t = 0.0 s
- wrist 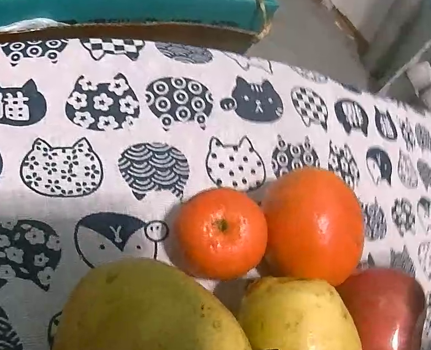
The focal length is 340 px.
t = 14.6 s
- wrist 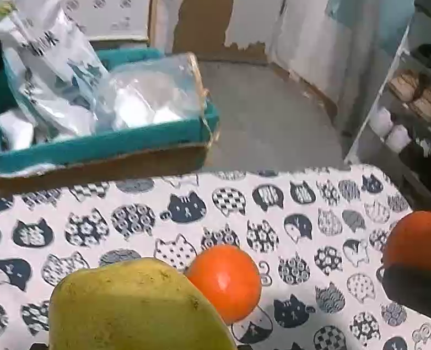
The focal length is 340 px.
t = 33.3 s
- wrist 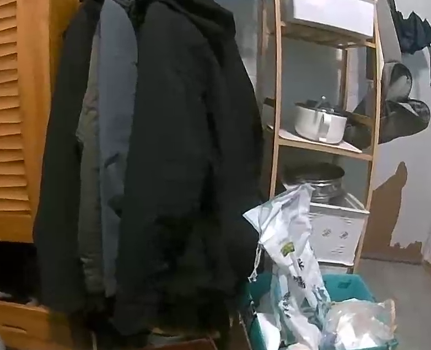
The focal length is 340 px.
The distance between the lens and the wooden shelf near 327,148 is 86.6 cm.
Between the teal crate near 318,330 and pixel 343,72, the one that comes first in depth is the teal crate near 318,330.
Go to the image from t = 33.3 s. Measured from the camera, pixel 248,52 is 108.6 cm away.
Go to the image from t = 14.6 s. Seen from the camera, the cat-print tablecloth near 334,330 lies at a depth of 30.1 cm.
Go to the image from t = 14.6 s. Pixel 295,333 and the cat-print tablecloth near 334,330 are 4.7 cm apart.
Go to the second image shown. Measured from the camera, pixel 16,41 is 38.5 cm away.
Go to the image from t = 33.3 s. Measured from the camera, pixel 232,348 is 75.0 cm away.
